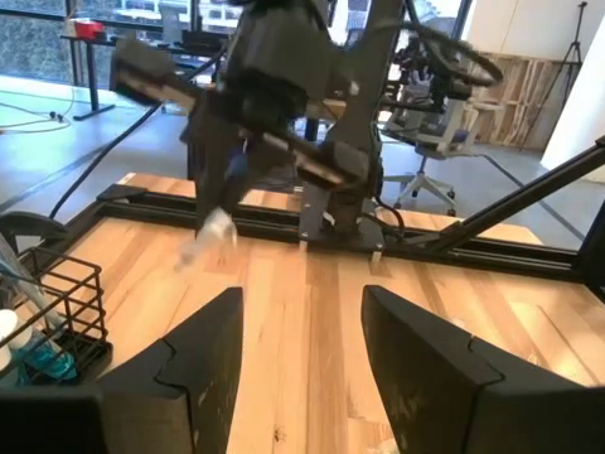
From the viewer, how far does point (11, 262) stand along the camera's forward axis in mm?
288

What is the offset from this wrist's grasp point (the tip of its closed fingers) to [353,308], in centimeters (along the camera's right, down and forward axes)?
(5.9, 7.7, 38.5)

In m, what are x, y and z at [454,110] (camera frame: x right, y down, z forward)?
(0.967, -0.748, 2.704)

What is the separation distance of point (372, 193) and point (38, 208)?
2.373 metres

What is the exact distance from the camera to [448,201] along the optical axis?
318.1cm

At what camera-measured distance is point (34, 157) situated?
294.5 centimetres

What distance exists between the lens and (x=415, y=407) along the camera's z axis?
3.10 inches

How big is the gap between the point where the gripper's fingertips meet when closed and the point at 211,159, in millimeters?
168

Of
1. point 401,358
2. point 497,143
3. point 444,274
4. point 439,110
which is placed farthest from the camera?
point 497,143

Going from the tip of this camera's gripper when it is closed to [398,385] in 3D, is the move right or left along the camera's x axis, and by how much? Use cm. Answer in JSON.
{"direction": "right", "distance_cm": 1.8}

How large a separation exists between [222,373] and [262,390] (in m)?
0.314

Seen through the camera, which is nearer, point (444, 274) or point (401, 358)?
point (401, 358)

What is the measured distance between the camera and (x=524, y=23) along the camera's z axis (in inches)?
175.71

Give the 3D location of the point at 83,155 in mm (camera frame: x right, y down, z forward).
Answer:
(-1742, -567, 3110)

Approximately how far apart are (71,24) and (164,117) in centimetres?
116.8

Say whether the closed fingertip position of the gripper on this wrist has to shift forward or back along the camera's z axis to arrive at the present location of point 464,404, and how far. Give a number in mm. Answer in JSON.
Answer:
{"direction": "back", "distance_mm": 46}

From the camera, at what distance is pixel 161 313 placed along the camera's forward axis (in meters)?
0.434

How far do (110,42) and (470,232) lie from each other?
413.6cm

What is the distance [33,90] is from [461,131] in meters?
4.446

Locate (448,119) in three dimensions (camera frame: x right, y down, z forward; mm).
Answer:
(954, -712, 2780)

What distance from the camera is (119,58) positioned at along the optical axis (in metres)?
0.225

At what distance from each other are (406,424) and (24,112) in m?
4.755

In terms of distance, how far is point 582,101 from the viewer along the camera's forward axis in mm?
3881

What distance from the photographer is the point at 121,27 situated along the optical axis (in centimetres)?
403.8

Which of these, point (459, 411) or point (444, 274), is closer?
point (459, 411)

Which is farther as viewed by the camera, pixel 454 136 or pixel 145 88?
pixel 454 136

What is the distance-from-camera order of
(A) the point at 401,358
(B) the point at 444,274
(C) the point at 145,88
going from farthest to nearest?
1. (B) the point at 444,274
2. (C) the point at 145,88
3. (A) the point at 401,358
